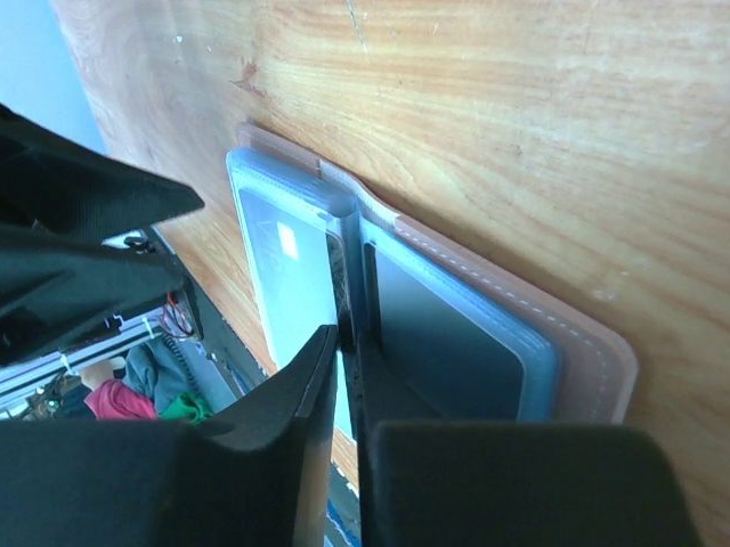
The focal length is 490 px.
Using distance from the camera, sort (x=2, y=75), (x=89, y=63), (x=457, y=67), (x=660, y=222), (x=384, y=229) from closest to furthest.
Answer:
(x=660, y=222) < (x=457, y=67) < (x=384, y=229) < (x=89, y=63) < (x=2, y=75)

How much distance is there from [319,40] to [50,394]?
0.931 metres

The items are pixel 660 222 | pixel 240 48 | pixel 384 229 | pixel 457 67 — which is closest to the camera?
pixel 660 222

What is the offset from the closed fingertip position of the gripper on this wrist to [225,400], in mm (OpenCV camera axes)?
(-161, 134, 439)

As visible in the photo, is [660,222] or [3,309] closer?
[660,222]

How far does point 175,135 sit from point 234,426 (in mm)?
269

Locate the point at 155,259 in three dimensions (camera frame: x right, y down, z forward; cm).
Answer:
(-7.7, -0.5, 18.0)

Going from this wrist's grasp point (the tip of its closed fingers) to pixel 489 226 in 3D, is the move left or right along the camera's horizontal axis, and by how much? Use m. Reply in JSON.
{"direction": "right", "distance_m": 0.031}

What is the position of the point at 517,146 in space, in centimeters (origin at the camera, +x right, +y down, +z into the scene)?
(2.6, -2.2, 8.4)

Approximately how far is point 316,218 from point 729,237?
3.67 inches

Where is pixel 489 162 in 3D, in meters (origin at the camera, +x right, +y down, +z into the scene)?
(0.023, -0.021, 0.091)

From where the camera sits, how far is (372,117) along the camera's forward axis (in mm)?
117

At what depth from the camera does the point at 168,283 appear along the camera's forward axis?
18.4 cm

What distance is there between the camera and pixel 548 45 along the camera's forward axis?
0.072 metres

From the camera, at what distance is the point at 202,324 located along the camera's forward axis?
1.610 feet

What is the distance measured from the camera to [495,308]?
9.5cm

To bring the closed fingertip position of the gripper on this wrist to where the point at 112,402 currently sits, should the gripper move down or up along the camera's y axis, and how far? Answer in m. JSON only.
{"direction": "down", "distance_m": 0.215}

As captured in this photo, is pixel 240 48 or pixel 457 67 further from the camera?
pixel 240 48

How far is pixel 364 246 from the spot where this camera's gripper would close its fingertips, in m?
0.035

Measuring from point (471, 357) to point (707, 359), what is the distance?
0.042 metres

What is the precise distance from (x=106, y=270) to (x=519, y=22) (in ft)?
0.522

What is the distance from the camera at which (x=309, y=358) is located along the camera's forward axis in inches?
4.43

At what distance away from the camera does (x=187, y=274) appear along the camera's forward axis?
1.533ft

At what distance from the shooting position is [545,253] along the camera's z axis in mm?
88

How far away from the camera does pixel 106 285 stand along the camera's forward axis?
18.2 cm

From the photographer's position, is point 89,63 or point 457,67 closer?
point 457,67

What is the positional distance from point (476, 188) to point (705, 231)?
0.136 feet
